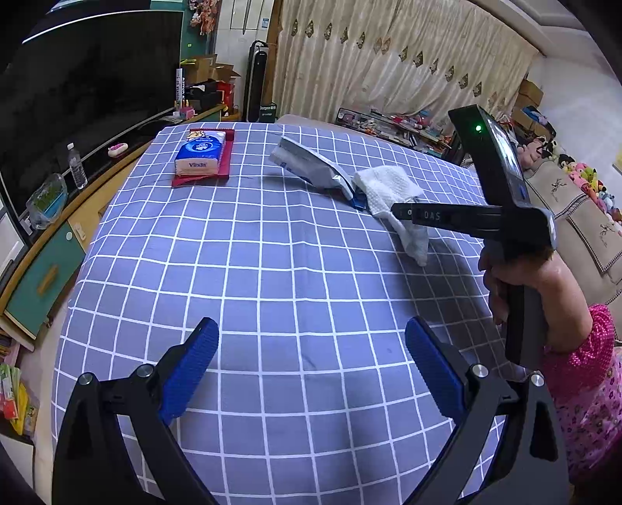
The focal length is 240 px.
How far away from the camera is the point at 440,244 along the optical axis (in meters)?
0.250

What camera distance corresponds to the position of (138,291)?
0.146m

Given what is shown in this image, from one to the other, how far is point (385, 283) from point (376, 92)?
2.795m

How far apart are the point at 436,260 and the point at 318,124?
2.305m

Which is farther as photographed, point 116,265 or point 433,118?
point 433,118

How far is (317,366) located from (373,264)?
0.107 metres

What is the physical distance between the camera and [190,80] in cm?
127.4

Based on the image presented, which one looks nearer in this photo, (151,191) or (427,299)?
(427,299)

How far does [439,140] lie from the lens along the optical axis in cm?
206.4

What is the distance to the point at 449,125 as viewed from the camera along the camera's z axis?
211.8cm

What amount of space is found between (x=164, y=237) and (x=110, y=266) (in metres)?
0.058

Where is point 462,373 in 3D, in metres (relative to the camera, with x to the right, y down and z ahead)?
(0.054, 0.041, 0.064)

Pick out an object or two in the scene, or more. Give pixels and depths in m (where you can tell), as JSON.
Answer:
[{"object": "low cabinet", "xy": [47, 256]}, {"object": "blue tissue pack", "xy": [200, 152], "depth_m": 0.235}, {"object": "sofa", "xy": [583, 218]}, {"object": "towel", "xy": [393, 190], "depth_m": 0.273}, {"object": "large TV", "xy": [78, 89]}, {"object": "red mat", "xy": [226, 155], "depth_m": 0.282}]

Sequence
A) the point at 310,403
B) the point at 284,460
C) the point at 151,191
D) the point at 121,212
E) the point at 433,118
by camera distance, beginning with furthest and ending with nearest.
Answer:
the point at 433,118
the point at 151,191
the point at 121,212
the point at 310,403
the point at 284,460

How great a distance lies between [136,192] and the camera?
217mm

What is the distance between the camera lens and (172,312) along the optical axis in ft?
0.474

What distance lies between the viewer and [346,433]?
0.378ft

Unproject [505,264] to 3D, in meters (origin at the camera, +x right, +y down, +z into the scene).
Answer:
(0.154, 0.006, 0.141)
